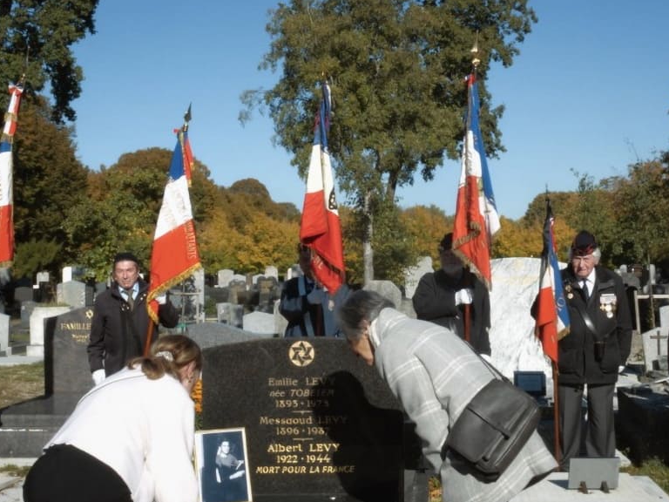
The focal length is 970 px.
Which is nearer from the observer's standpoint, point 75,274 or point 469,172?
point 469,172

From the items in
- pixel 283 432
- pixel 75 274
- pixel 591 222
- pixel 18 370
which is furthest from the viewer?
pixel 75 274

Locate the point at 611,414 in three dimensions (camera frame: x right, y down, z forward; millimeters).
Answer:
(2208, 1301, 7579)

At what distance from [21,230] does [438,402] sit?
44.0m

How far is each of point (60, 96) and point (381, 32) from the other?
422 inches

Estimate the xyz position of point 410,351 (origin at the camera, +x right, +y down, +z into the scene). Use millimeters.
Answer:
(321, 423, 4053)

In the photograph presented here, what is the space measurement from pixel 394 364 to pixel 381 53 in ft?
96.7

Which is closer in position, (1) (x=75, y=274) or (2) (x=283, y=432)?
(2) (x=283, y=432)

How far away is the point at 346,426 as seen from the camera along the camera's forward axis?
639 cm

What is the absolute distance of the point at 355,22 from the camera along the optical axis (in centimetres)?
3291

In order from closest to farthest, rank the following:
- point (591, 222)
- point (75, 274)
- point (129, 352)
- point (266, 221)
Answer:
point (129, 352) → point (591, 222) → point (75, 274) → point (266, 221)

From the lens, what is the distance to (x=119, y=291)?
8515 millimetres

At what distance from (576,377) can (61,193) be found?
44.6m

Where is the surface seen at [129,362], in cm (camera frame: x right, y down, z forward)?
(-89, 49, 430)

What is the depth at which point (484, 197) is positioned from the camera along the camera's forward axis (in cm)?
872

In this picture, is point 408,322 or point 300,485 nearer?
point 408,322

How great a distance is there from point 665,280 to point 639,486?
1750 inches

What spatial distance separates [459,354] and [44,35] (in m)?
27.0

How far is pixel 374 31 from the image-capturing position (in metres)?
32.8

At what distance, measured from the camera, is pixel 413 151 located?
3177cm

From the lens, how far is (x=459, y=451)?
3.93 meters

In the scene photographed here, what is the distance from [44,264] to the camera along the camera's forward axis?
45781 mm

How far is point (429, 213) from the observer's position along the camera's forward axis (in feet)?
215
